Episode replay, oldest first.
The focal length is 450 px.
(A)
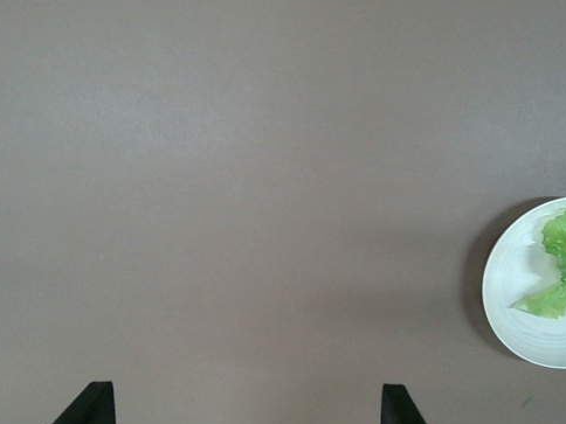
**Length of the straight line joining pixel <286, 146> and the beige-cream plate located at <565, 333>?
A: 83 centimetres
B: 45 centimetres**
B

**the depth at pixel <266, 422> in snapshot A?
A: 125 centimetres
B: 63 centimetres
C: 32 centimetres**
B

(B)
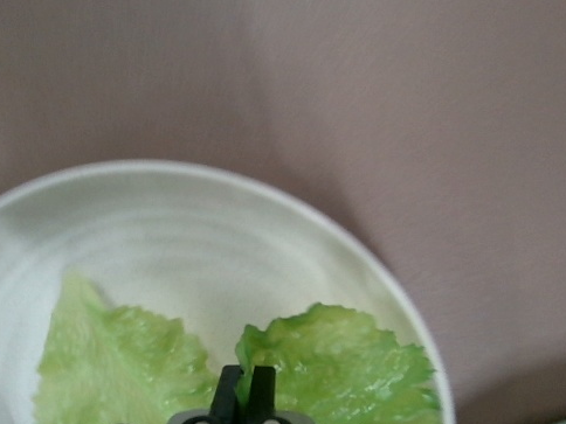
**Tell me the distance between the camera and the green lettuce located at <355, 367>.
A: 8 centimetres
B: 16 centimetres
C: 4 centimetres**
B

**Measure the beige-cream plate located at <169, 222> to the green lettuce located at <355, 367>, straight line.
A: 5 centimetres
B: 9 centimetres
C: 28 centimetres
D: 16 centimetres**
B

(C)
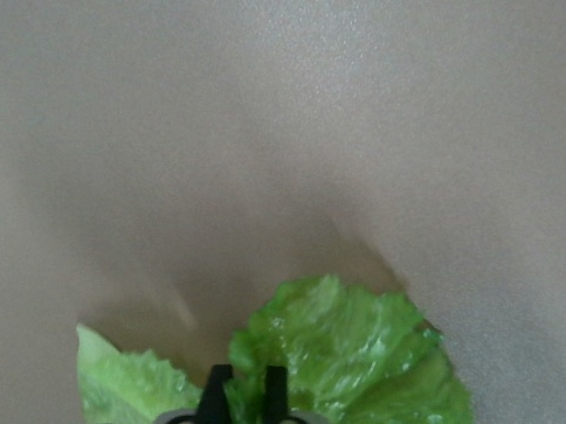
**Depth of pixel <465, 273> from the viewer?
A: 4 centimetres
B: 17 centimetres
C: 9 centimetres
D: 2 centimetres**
B

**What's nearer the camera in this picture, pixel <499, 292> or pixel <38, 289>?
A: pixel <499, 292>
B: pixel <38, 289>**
A

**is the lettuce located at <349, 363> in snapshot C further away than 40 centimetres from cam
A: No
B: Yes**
A

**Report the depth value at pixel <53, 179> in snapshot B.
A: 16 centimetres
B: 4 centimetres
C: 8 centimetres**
A

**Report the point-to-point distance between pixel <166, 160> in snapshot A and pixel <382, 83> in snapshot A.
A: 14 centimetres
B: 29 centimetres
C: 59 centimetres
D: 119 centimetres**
B

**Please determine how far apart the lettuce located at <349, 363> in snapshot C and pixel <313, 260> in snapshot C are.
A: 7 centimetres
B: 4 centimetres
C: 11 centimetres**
B

